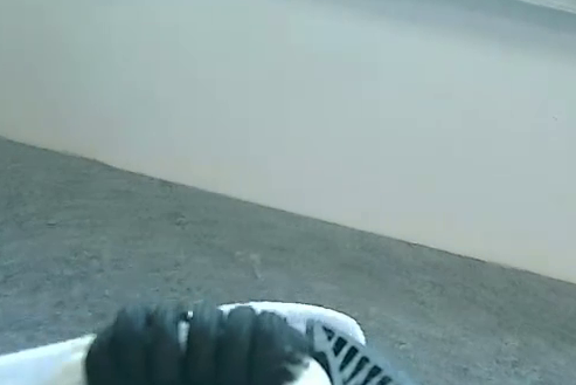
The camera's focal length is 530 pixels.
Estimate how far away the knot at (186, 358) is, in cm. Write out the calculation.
Physical span ≈ 4.0 cm
Endpoints: (87, 356), (302, 362)
Span in pixels = √((302 − 87)² + (362 − 356)²) = 215 px
Distance = focal length × physical span / span in pixels = 530 × 4.0 / 215 = 9.9 cm
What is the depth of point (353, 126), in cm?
49.3
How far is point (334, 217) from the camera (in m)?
0.543
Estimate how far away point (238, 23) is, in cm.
45.8
